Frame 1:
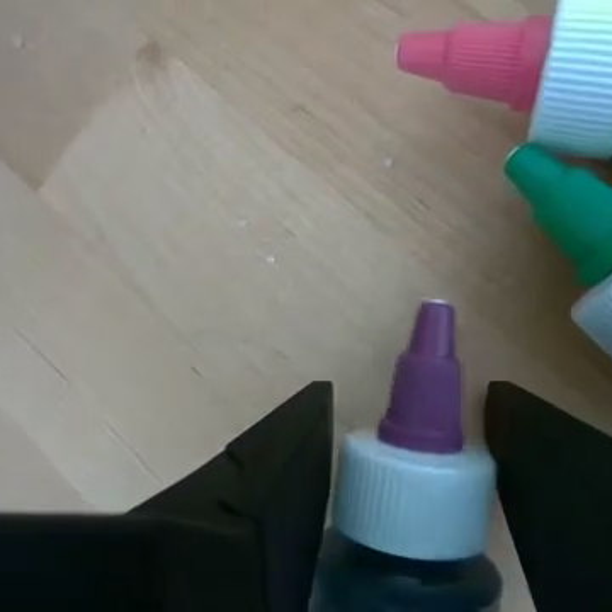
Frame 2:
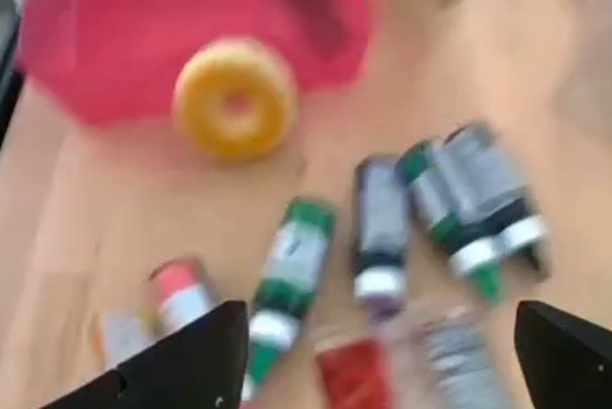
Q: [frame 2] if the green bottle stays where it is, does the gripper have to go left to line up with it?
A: yes
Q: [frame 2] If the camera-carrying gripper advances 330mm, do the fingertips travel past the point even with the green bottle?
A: yes
